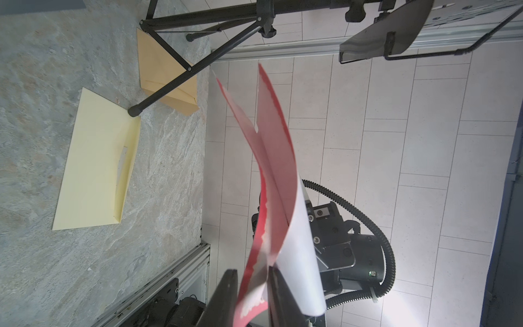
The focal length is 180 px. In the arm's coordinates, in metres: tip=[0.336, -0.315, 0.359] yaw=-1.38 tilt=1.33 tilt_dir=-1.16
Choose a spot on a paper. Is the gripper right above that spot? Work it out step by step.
Paper: pixel (106, 132)
Where the gripper would land: (254, 275)
Offset right in the image ≈ 0.192 m (measured parallel to the ground, though from here the point appears left of the landing spot)
Offset up in the image ≈ 0.055 m
Image right, in the arm's axes = (cos(yaw), sin(yaw)) = (cos(-1.38), sin(-1.38)) = (0.190, -0.982)
Image up, in the arm's axes = (-sin(yaw), cos(yaw)) = (0.982, 0.190)
Move = offset right × image right + offset up × image up = 0.192 × (0.190, -0.982) + 0.055 × (0.982, 0.190) = (0.090, -0.178) m
Target = tip + move = (0.336, -0.315) + (0.090, -0.178) = (0.426, -0.493) m
Distance to move = √(0.090² + (-0.178)²) = 0.199 m
Lined up (within 0.02 m)? 0.199 ≥ 0.02, so no
